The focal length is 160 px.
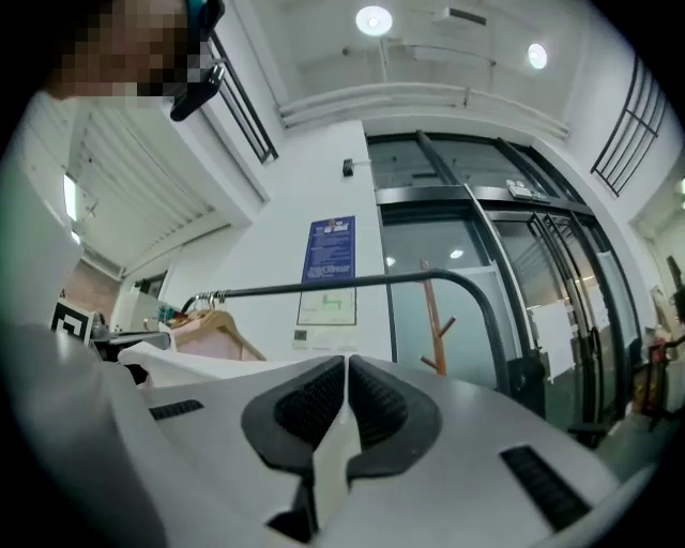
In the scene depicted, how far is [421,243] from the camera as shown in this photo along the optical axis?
132.0 cm

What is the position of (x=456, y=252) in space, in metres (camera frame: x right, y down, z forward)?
(0.933, -0.207, 1.226)

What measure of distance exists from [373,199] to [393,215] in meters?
0.458

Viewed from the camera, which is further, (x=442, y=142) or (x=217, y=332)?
(x=442, y=142)

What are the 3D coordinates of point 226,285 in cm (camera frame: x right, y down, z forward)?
(-87.9, 6.5, 101.6)

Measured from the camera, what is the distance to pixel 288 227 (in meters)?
1.107

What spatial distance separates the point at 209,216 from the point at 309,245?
54.86 inches

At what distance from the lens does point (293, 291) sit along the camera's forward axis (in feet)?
1.392

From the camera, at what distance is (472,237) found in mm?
1258

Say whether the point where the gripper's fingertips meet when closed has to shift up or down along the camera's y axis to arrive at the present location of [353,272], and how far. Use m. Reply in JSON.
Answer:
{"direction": "up", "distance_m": 0.073}

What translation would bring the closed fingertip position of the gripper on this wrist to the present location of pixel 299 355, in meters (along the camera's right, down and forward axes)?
(-0.218, 0.320, 0.590)

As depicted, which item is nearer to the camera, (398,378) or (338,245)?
(398,378)

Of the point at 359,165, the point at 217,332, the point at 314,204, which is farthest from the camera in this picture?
the point at 359,165

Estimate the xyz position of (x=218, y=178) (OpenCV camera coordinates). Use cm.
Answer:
(-93.5, -71.5, 88.6)

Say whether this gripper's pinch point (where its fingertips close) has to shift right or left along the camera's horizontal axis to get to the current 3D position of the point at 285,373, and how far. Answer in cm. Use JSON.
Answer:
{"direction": "left", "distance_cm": 2.7}

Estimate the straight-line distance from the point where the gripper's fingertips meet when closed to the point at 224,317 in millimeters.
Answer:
501

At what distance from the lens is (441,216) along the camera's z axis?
1.371 m

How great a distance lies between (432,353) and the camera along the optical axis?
85.5 centimetres

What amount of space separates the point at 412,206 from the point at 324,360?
1.559 m

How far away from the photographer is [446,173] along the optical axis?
5.106ft

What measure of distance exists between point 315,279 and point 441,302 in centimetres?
84.8

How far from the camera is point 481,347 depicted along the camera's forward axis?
83.5 cm

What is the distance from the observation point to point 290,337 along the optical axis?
745 millimetres

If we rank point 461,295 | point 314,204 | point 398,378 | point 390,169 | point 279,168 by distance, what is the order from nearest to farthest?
point 398,378, point 461,295, point 314,204, point 279,168, point 390,169

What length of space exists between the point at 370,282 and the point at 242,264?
1.077 meters

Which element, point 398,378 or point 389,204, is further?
point 389,204

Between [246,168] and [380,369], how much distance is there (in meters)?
1.614
